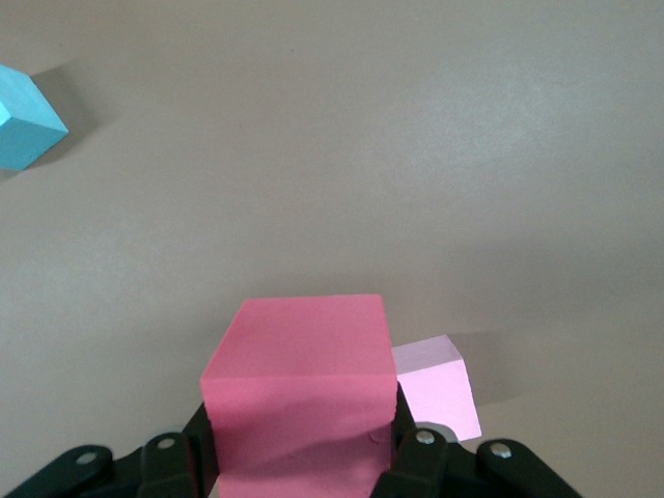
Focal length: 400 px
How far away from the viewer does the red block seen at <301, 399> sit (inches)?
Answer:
Relative to the camera, the red block seen at <301, 399> sits at a depth of 4.6 in.
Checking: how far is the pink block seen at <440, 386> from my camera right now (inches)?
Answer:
The camera sees the pink block seen at <440, 386> at a depth of 11.0 in.
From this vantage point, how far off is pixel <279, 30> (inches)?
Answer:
Seen from the camera, pixel <279, 30> lies at a depth of 12.8 in.
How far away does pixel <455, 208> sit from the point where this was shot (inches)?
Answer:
Seen from the camera, pixel <455, 208> lies at a depth of 12.9 in.
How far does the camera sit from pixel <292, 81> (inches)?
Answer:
The distance from the camera to pixel <292, 81> is 13.0 in.
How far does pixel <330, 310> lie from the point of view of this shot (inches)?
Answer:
The depth at pixel <330, 310> is 6.3 in.
